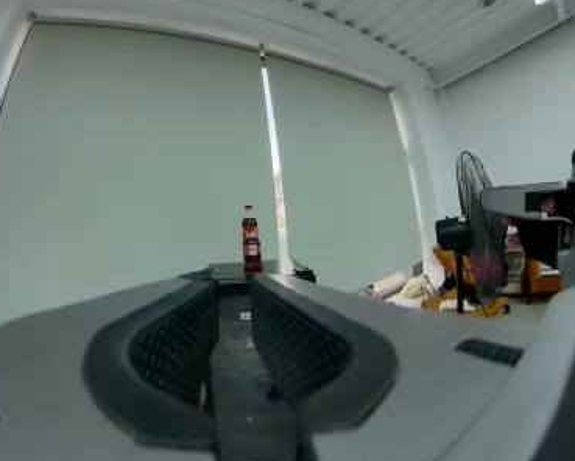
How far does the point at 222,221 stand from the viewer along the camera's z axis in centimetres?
128.9

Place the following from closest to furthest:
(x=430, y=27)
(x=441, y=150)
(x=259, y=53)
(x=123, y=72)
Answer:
(x=123, y=72) < (x=259, y=53) < (x=430, y=27) < (x=441, y=150)

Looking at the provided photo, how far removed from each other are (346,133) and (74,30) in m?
2.208

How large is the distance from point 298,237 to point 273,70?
1256mm

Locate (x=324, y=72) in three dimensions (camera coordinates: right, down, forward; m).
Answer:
(0.404, -1.398, 1.834)

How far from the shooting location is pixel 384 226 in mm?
2131

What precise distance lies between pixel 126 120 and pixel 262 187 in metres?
0.897

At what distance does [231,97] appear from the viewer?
131.0 cm

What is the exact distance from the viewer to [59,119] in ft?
2.447

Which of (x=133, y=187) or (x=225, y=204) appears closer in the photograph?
(x=133, y=187)

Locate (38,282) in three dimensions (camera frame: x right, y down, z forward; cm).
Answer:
(-112.5, 34.3, 75.5)

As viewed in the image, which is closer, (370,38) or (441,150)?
(370,38)

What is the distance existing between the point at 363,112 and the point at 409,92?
0.776 m

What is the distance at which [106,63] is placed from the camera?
2.768 feet

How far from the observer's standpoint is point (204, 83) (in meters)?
1.203

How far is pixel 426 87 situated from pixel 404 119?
0.867 meters

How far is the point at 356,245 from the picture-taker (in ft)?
6.239

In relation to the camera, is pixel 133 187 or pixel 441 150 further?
pixel 441 150

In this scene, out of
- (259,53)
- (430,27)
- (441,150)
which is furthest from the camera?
(441,150)

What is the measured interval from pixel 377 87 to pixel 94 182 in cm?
279.9

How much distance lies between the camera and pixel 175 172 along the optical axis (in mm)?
1128

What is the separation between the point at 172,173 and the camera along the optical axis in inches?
44.03

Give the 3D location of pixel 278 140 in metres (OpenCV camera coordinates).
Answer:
(-0.049, -0.600, 1.510)
